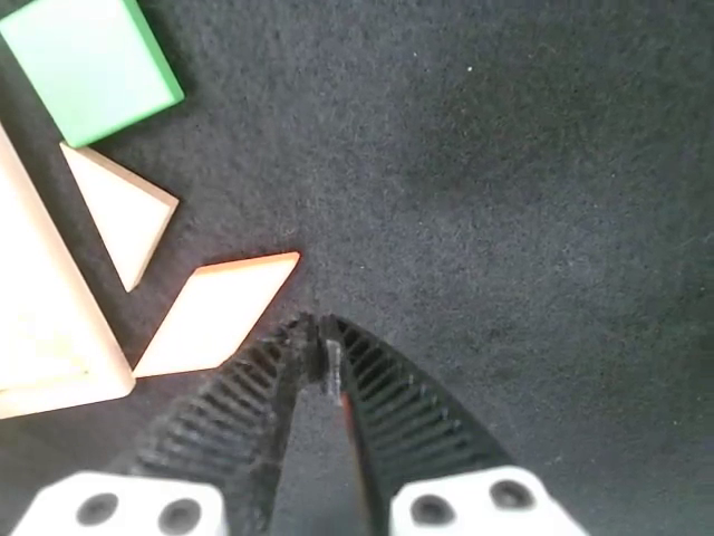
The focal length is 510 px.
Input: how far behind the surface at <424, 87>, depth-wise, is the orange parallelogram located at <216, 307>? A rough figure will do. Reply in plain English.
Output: In this image, the orange parallelogram located at <216, 307> is behind the surface at <424, 87> by roughly 2 centimetres.
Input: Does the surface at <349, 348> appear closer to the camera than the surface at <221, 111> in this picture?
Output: yes
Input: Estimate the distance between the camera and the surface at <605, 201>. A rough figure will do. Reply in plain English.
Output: The picture puts the surface at <605, 201> at a depth of 15 centimetres.
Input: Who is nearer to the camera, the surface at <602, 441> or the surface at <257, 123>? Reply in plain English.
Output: From the camera's viewpoint, the closer of the surface at <602, 441> and the surface at <257, 123> is the surface at <257, 123>.
